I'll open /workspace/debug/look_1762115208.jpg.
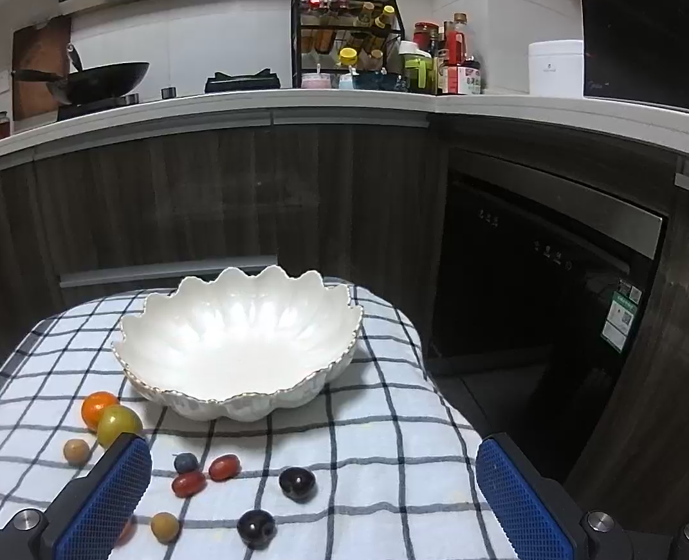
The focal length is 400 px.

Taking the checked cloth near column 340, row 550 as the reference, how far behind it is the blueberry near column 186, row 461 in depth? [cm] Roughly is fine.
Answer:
6
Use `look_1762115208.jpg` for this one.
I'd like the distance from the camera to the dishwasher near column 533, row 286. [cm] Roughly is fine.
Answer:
60
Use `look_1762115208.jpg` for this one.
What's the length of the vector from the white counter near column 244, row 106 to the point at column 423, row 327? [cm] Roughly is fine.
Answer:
74
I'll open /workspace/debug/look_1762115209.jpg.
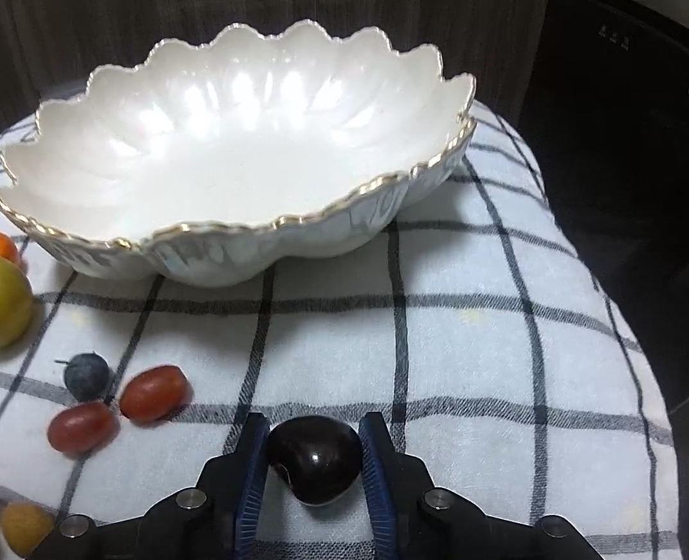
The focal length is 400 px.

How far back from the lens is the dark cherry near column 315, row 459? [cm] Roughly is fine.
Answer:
10
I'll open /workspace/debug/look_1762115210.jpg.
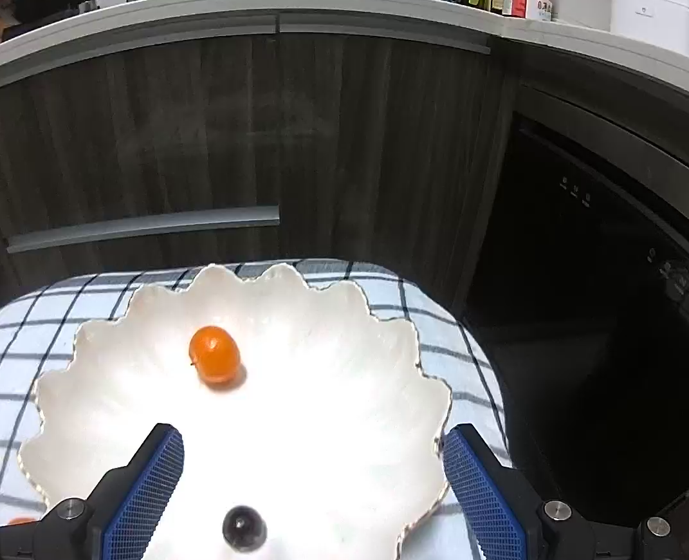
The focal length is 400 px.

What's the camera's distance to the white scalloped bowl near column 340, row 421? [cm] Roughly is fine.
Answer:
29
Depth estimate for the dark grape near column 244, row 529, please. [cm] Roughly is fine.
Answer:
19
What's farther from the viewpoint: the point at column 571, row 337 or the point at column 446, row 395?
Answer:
point at column 571, row 337
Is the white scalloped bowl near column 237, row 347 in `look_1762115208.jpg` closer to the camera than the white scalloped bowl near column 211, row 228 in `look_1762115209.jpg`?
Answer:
no
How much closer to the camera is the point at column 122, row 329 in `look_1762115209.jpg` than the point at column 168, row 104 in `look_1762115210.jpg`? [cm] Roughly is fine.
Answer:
38
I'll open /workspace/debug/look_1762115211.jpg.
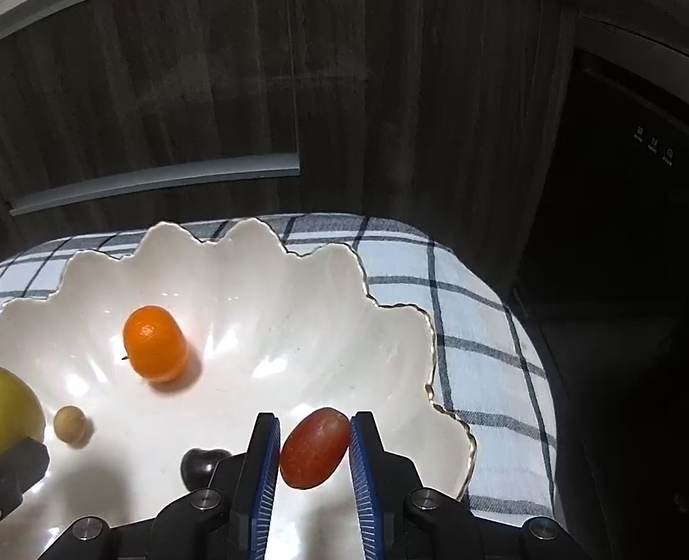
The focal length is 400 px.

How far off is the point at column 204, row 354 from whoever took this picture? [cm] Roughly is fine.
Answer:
24
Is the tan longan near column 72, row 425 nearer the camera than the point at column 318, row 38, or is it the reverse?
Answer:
tan longan near column 72, row 425
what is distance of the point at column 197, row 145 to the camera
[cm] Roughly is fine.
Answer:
56
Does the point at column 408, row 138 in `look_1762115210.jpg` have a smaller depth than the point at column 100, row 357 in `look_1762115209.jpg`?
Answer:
no
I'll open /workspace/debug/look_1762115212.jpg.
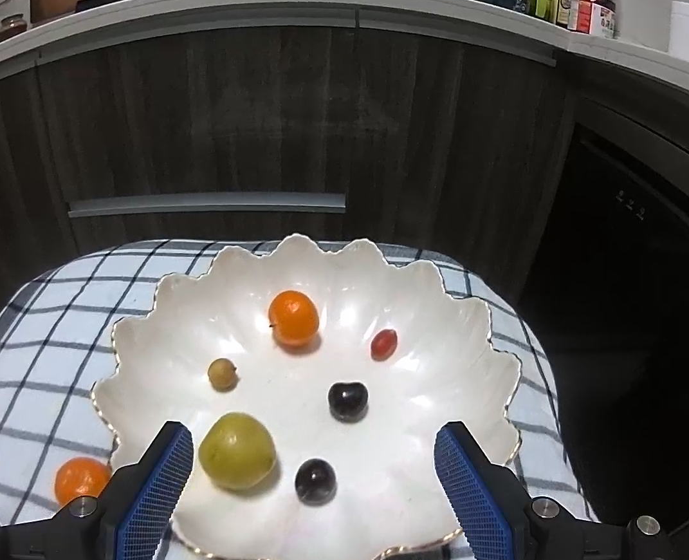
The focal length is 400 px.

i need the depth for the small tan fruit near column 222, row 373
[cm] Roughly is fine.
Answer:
29
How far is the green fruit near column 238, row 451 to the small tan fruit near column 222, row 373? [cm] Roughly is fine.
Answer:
9
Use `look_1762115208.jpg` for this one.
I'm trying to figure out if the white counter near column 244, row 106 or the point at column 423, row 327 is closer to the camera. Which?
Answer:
white counter near column 244, row 106
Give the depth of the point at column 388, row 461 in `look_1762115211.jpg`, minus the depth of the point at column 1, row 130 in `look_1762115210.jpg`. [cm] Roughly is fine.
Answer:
-39
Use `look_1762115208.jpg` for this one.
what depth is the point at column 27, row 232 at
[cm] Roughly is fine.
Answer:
77
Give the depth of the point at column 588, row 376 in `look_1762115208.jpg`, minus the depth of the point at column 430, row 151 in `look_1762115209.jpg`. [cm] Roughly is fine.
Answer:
27
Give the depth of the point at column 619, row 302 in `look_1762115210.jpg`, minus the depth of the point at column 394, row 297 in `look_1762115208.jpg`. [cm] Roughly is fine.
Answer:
-63
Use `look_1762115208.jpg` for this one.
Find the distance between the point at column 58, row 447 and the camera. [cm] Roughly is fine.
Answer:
30
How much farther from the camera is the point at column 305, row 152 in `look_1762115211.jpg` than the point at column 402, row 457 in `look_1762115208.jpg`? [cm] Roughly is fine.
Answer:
27
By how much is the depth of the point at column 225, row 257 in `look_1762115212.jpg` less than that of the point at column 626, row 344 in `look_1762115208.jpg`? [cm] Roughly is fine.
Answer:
6
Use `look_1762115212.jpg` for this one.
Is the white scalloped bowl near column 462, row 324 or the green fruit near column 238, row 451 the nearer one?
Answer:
green fruit
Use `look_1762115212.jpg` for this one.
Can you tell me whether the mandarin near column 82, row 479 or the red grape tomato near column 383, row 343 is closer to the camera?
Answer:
mandarin
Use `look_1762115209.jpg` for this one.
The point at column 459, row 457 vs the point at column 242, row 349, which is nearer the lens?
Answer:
point at column 459, row 457
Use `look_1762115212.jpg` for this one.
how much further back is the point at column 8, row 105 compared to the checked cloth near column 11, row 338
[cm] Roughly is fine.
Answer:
22
